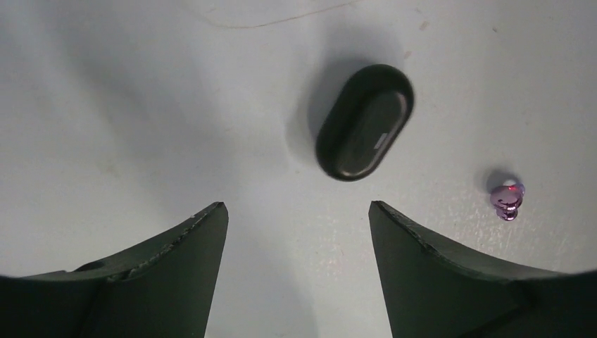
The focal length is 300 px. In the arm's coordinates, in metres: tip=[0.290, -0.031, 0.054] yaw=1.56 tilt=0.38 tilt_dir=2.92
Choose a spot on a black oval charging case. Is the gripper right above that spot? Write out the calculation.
Black oval charging case: at (369, 114)
Spot straight below the gripper: (292, 165)
Offset right in the image ≈ 0.038 m
Offset up in the image ≈ 0.039 m
Image right, in the arm's axes = (cos(yaw), sin(yaw)) = (cos(1.56), sin(1.56)) = (0.011, 1.000)
Image up, in the arm's axes = (-sin(yaw), cos(yaw)) = (-1.000, 0.011)
Move = offset right × image right + offset up × image up = 0.038 × (0.011, 1.000) + 0.039 × (-1.000, 0.011) = (-0.039, 0.038) m
Goal = tip + move = (0.290, -0.031) + (-0.039, 0.038) = (0.251, 0.007) m
Length of the move = √((-0.039)² + 0.038²) = 0.054 m
Lined up (within 0.02 m)? 0.054 ≥ 0.02, so no
